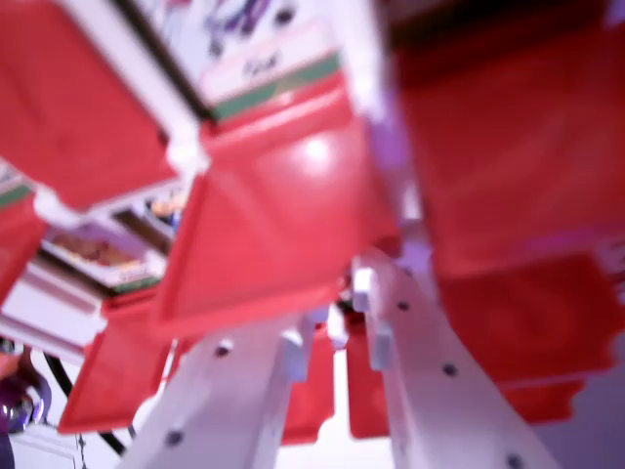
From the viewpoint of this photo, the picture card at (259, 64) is 5.3 centimetres away.
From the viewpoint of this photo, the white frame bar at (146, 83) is 5.0 centimetres away.
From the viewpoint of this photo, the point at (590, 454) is 11.0 centimetres away.
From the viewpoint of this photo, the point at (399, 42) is 5.0 centimetres away.
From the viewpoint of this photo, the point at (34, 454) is 18.6 centimetres away.
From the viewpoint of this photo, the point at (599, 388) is 10.7 centimetres away.
